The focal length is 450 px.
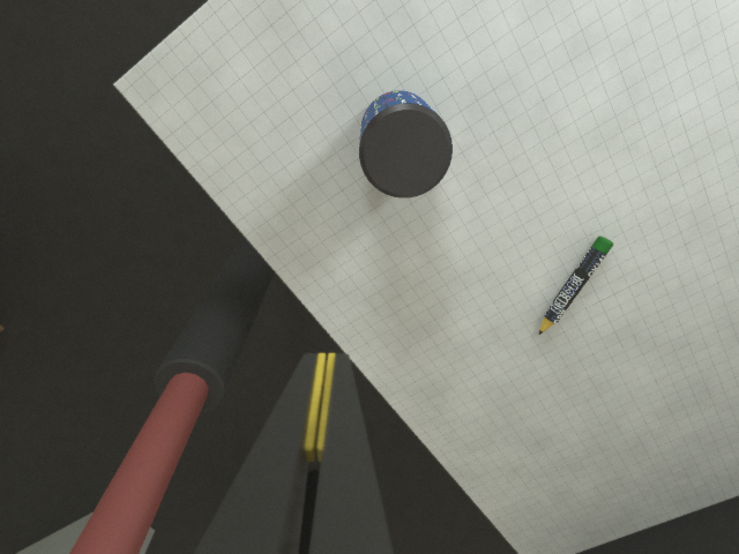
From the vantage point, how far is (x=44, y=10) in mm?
1149

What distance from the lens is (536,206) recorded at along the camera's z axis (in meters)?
0.485

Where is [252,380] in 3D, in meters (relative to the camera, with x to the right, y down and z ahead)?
(-0.449, 0.396, 1.714)

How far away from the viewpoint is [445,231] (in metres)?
0.498

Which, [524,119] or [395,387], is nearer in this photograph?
[524,119]

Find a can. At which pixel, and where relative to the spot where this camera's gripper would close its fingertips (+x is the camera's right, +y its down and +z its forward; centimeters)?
(403,146), offset (3.7, -12.2, 23.7)

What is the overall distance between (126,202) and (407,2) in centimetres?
126.3

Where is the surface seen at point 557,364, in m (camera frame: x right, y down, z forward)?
(0.245, 0.114, 0.585)

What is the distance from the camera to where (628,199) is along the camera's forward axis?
0.482 meters

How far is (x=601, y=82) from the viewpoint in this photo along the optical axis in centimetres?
42.8

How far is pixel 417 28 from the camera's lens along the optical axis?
1.334 ft

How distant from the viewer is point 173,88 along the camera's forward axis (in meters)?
0.429

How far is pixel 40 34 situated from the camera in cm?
117.3

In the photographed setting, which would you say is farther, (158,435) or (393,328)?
(393,328)

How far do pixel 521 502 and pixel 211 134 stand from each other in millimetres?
695

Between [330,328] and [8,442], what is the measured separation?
2051mm

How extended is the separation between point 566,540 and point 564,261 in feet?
1.762

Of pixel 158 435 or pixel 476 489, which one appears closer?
pixel 158 435

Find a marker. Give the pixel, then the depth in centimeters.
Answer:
[576, 282], 51.0 centimeters
